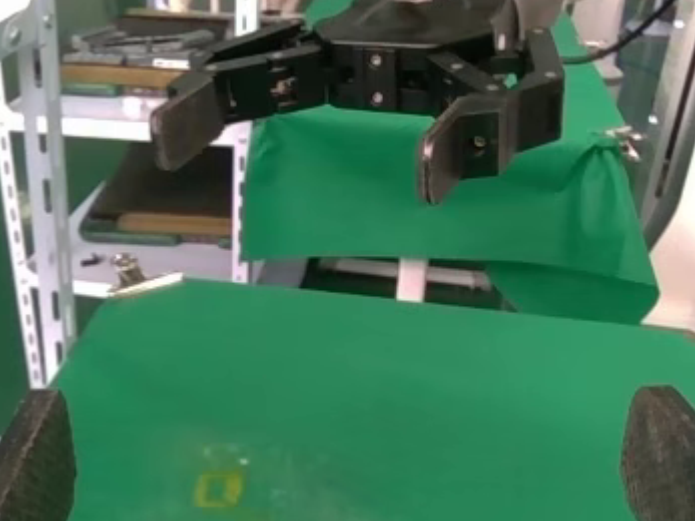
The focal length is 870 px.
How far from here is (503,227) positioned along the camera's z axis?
174.8 cm

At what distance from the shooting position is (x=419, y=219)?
5.753ft

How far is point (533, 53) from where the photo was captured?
1.321 ft

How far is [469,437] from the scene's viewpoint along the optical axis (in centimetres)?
73.7

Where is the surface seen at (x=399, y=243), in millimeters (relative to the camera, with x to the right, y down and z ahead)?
(100, -29, 1772)

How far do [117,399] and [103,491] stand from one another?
118 mm

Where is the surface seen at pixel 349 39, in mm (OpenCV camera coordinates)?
(0, -93, 383)

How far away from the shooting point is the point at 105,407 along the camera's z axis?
72.3cm

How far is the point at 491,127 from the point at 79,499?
436 mm

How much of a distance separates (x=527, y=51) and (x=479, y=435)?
1.358ft

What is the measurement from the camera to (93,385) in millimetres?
748

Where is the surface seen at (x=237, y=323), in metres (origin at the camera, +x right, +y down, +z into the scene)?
(-0.111, 0.064, 0.865)

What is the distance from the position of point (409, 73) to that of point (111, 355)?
50.7 cm

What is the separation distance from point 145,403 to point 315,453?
6.14 inches

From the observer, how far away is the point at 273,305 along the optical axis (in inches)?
35.58

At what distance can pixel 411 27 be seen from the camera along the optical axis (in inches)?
15.28

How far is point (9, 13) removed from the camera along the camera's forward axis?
1.864 feet
